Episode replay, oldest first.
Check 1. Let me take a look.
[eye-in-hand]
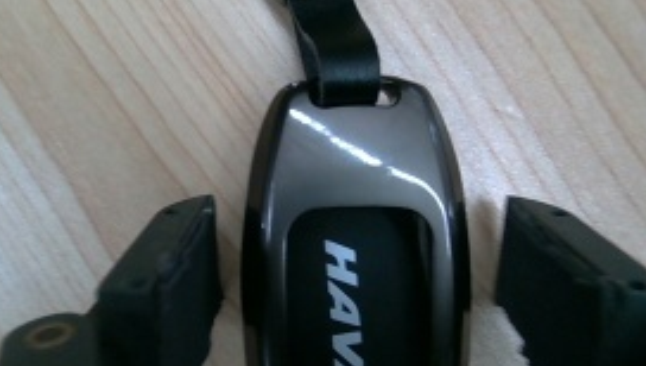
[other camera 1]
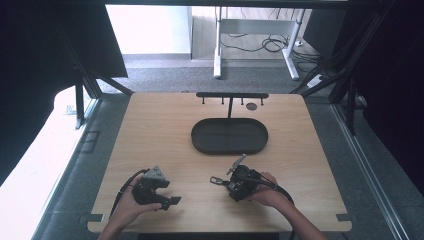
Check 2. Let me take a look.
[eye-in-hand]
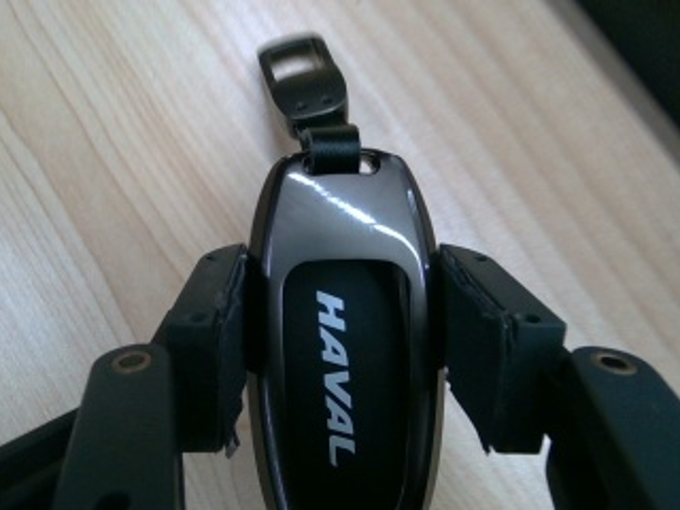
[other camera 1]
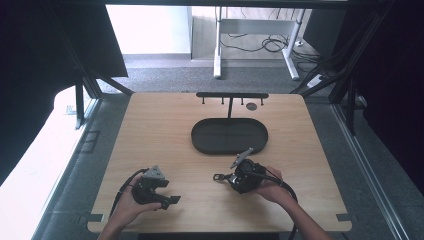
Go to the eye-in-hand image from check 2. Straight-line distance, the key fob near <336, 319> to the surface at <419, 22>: 11 cm.
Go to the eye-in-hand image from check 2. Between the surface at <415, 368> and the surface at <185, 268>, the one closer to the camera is the surface at <415, 368>.
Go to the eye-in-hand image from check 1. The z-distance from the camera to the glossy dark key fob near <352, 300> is 10 cm.
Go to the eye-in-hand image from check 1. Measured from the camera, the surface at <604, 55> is 11 cm away.
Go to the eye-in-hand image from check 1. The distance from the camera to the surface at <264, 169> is 9 cm.
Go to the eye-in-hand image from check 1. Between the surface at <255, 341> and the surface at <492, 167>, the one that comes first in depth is the surface at <255, 341>.
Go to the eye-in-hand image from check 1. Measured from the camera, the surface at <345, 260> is 10 cm away.
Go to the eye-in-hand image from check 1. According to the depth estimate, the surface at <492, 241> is 11 cm from the camera.
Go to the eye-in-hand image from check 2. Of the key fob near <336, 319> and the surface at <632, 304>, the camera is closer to the key fob near <336, 319>.
